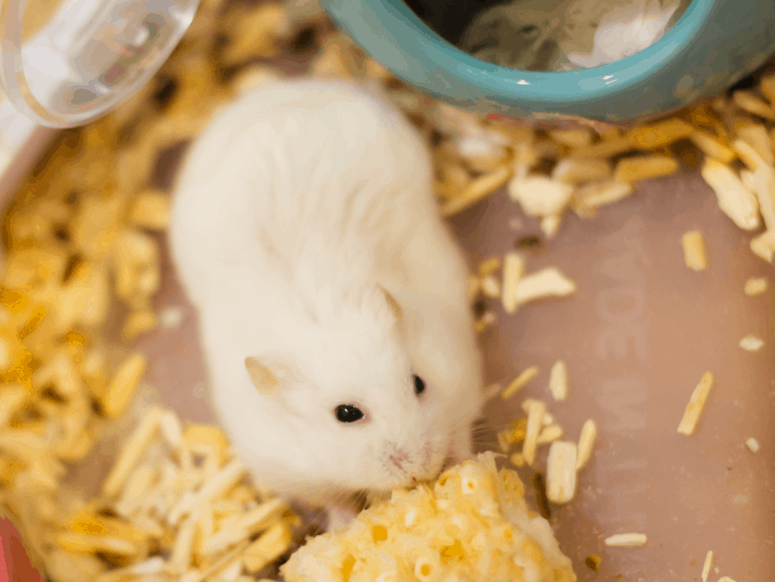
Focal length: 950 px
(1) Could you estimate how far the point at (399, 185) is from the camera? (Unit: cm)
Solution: Its depth is about 19.3 centimetres.
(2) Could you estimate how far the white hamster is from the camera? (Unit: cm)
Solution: Estimated at 17.1 centimetres.
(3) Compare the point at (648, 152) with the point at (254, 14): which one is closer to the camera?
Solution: The point at (648, 152).
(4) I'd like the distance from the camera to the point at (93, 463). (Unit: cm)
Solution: Roughly 20.5 centimetres.
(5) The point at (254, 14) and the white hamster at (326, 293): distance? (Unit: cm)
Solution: Close to 9.8 centimetres.
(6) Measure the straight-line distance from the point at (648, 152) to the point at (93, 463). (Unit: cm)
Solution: About 13.8 centimetres.
